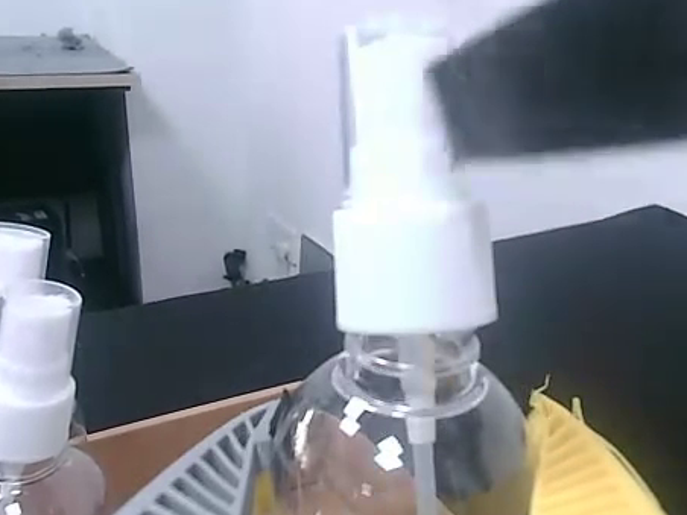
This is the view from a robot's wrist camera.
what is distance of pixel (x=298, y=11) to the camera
137.0cm

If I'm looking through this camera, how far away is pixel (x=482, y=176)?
100.0cm

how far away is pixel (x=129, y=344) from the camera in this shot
45.2cm

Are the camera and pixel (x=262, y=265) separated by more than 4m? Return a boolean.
false

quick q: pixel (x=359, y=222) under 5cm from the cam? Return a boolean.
false

